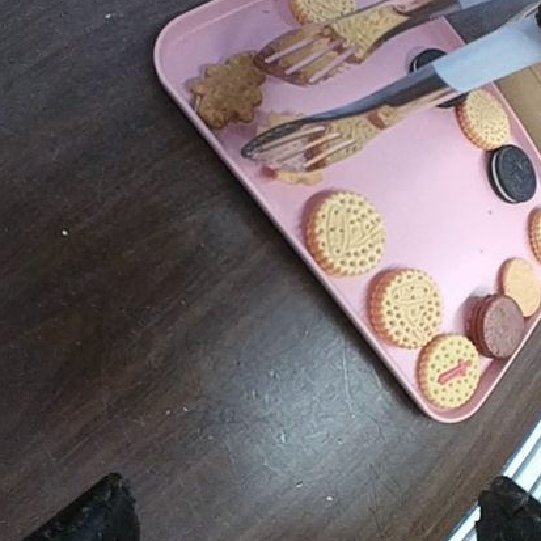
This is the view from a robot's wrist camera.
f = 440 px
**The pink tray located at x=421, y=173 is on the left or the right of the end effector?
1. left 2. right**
2

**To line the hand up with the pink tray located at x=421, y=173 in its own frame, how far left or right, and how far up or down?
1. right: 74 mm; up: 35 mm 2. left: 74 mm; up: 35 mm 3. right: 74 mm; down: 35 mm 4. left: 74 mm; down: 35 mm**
1

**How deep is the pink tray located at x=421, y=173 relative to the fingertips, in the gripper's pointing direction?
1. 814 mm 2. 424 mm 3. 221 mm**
3

